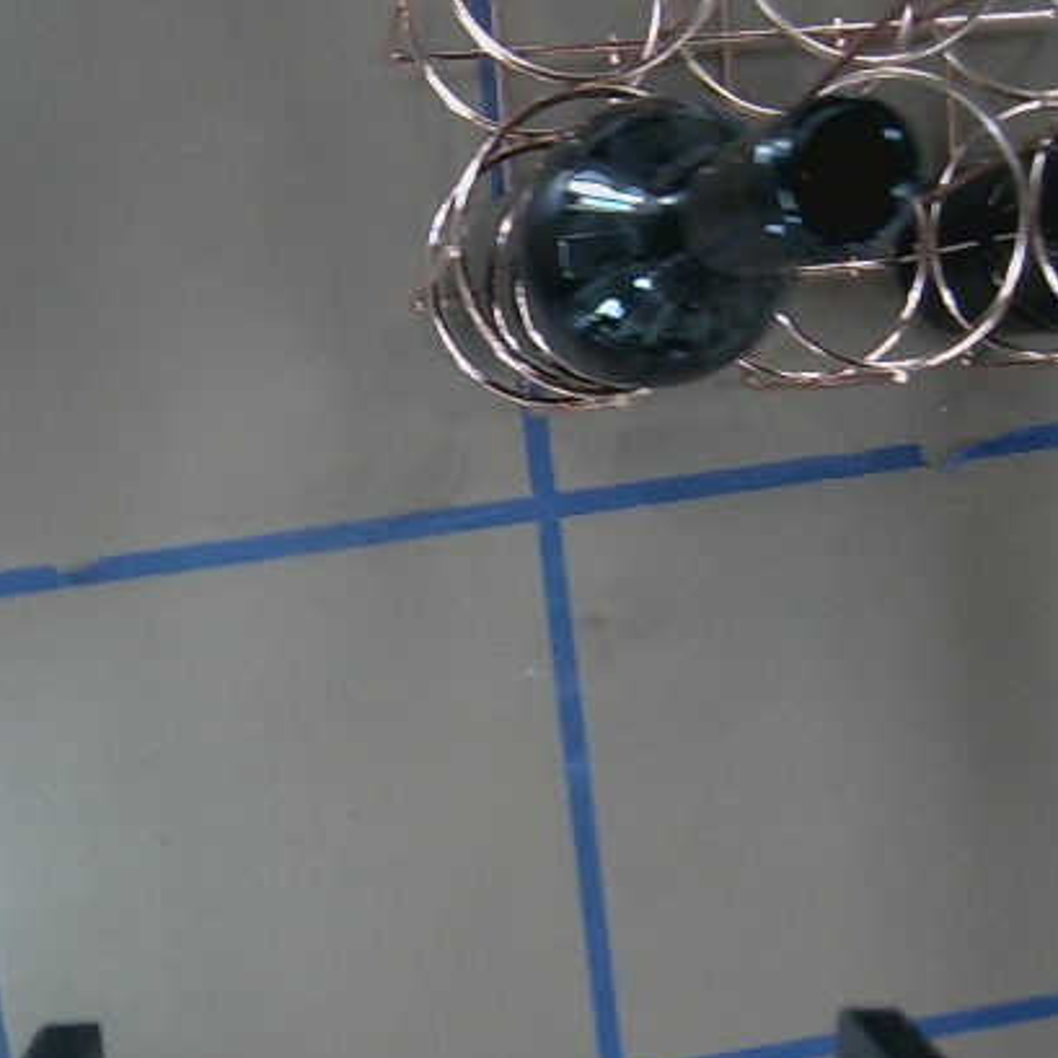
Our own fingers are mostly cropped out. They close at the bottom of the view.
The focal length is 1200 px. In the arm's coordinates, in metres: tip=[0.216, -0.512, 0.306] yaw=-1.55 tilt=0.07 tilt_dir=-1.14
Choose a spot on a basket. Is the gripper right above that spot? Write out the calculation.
Basket: at (679, 32)
Spot straight below the gripper: (354, 697)
Offset right in the picture ≈ 0.125 m
Offset up in the picture ≈ 0.248 m
Picture right, in the arm's axes = (cos(yaw), sin(yaw)) = (cos(-1.55), sin(-1.55)) = (0.021, -1.000)
Picture up, in the arm's axes = (-sin(yaw), cos(yaw)) = (1.000, 0.021)
Move = offset right × picture right + offset up × picture up = 0.125 × (0.021, -1.000) + 0.248 × (1.000, 0.021) = (0.251, -0.120) m
Goal = tip + move = (0.216, -0.512) + (0.251, -0.120) = (0.467, -0.632) m
Length of the move = √(0.251² + (-0.120)²) = 0.278 m
Lined up (within 0.02 m)? 0.278 ≥ 0.02, so no
